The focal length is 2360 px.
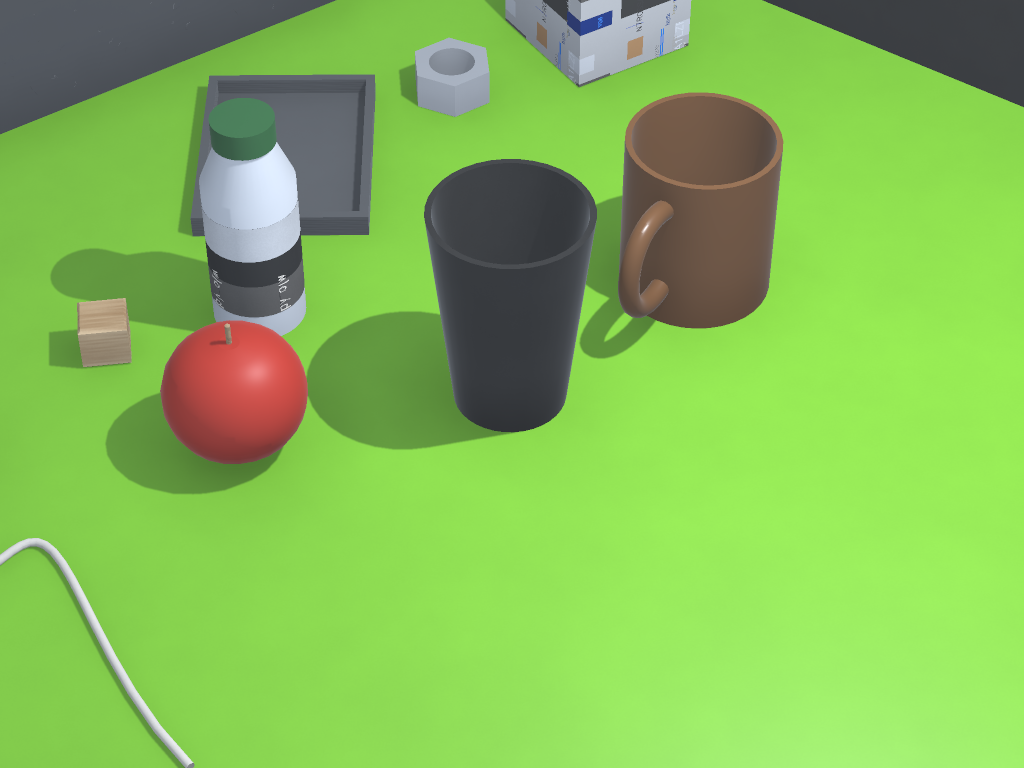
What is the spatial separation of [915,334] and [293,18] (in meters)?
0.41

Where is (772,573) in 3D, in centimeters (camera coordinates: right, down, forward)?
(11.3, 8.2, 102.5)

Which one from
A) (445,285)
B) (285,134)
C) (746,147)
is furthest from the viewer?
(285,134)

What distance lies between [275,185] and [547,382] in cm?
15.4

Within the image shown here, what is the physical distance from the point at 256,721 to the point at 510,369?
0.20 meters

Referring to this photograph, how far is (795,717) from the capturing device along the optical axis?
0.97 meters

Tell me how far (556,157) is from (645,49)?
9.8cm

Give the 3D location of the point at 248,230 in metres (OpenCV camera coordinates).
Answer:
(-0.121, -0.071, 1.085)

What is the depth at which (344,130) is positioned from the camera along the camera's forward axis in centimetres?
124.8

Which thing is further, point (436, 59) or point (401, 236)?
point (436, 59)

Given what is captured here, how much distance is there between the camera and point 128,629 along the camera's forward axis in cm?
100.1

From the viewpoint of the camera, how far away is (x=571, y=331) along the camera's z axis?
105.8 centimetres

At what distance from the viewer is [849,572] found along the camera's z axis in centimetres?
102.6

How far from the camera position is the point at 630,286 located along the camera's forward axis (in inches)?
42.76

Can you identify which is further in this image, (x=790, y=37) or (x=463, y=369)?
(x=790, y=37)

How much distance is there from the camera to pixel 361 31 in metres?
1.32

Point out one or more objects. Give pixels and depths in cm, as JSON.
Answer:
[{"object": "nut", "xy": [452, 77], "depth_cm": 125.3}, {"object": "mug", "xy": [698, 229], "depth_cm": 109.7}]

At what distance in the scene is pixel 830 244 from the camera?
1.19 meters
